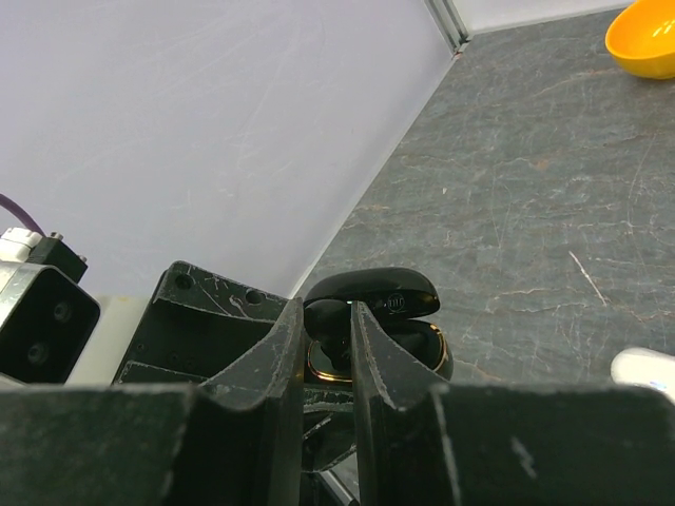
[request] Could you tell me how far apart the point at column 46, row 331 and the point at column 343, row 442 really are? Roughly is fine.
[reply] 13 cm
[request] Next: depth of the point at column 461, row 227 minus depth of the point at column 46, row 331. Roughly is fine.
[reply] 37 cm
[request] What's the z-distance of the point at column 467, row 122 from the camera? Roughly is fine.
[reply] 63 cm
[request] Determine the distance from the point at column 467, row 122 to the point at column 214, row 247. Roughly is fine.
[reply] 44 cm
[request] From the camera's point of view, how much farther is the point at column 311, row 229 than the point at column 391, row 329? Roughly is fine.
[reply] 59 cm
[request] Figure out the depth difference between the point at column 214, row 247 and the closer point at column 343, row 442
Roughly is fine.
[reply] 47 cm
